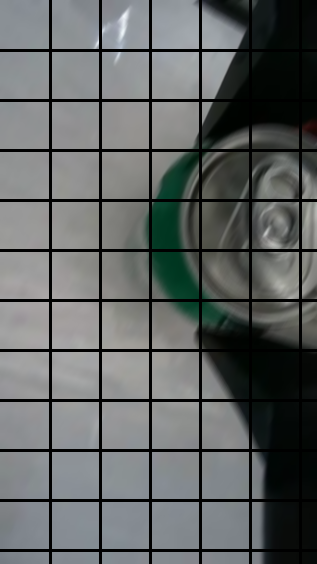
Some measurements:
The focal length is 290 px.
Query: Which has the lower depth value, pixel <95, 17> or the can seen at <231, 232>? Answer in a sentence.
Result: That's the can seen at <231, 232>.
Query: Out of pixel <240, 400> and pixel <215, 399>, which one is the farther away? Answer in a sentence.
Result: The farther one is pixel <215, 399>.
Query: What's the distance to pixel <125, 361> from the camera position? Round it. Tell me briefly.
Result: Roughly 0.18 metres.
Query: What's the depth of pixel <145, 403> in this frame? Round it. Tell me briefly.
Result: Maybe 0.19 metres.
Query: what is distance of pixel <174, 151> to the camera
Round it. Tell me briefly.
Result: Close to 0.19 metres.
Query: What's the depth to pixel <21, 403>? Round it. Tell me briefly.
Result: Close to 0.17 metres.
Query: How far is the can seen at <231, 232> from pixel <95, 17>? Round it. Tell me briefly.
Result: 0.19 metres
